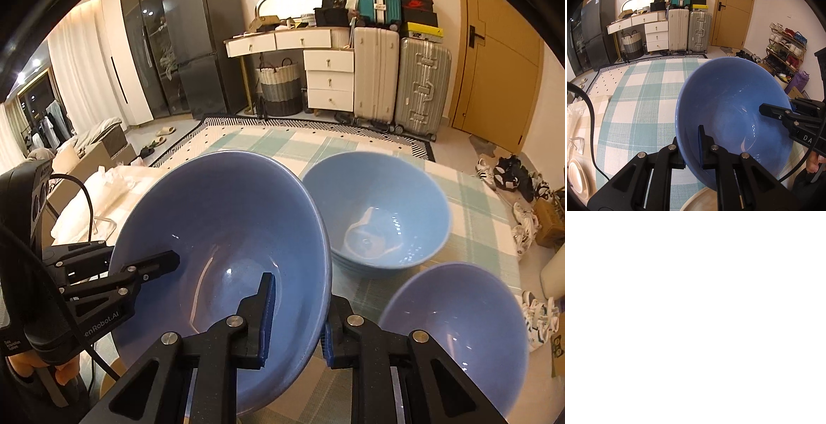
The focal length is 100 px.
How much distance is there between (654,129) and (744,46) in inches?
122.09

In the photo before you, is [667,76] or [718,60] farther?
[667,76]

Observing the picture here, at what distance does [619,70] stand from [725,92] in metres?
1.745

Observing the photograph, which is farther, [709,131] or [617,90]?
[617,90]

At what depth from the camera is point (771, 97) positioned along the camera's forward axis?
0.437ft

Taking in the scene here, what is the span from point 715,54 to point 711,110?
6.364ft

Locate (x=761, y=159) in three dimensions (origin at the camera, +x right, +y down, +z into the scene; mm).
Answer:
(118, 101, 115)

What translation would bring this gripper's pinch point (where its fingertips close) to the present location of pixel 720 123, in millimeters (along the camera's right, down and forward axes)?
(44, 2, 22)

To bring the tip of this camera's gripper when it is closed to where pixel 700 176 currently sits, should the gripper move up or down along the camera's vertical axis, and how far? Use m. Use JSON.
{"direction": "down", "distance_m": 0.026}

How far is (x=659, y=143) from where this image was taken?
0.205 meters

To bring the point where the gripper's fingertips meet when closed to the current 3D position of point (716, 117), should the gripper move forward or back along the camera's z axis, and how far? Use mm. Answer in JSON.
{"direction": "forward", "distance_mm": 23}

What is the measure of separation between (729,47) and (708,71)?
108.61 inches

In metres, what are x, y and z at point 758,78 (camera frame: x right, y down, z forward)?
(0.112, -0.039, 0.139)

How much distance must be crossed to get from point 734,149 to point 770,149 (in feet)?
0.229

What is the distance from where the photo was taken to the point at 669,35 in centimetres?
136.9

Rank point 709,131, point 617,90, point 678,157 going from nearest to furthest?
point 678,157 < point 709,131 < point 617,90

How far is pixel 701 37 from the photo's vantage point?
1.485m

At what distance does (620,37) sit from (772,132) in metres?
2.468

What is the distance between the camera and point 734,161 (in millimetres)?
62

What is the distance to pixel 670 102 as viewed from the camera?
0.287m

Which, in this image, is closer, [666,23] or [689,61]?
[689,61]

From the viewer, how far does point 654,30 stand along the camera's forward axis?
123.9cm

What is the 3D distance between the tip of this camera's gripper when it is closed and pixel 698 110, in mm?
23

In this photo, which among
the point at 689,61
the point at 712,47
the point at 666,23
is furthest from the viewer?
the point at 712,47

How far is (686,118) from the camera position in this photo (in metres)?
0.104

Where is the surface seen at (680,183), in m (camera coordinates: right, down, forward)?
(-0.027, 0.172, 0.151)

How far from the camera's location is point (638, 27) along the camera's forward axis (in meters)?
1.258
